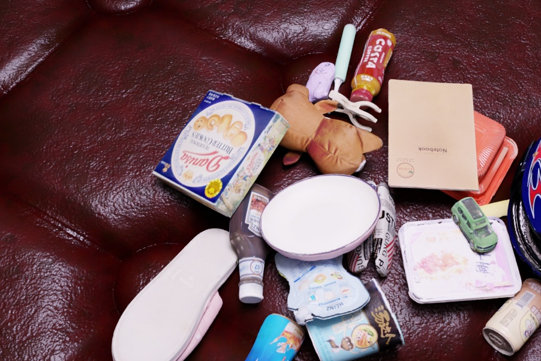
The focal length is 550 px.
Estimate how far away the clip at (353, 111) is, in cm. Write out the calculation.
Edges: (329, 93), (380, 112)
Physical size ≈ 10.0 cm
Size in the image = √((380 − 329)² + (112 − 93)²) = 54 px
Distance from the camera = focal length × physical size ÷ size in the image = 550 × 10.0 ÷ 54 = 101.9 cm
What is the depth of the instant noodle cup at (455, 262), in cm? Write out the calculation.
Edges: (402, 260), (516, 260)
Physical size ≈ 17.9 cm
Size in the image = 516 − 402 = 114 px
Distance from the camera = focal length × physical size ÷ size in the image = 550 × 17.9 ÷ 114 = 86.4 cm
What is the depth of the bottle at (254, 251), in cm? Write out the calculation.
Edges: (255, 184), (244, 303)
Physical size ≈ 19.0 cm
Size in the image = √((255 − 244)² + (303 − 184)²) = 120 px
Distance from the camera = focal length × physical size ÷ size in the image = 550 × 19.0 ÷ 120 = 87.1 cm
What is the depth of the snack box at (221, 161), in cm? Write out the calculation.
Edges: (256, 103), (194, 199)
Physical size ≈ 18.9 cm
Size in the image = √((256 − 194)² + (199 − 103)²) = 114 px
Distance from the camera = focal length × physical size ÷ size in the image = 550 × 18.9 ÷ 114 = 91.2 cm
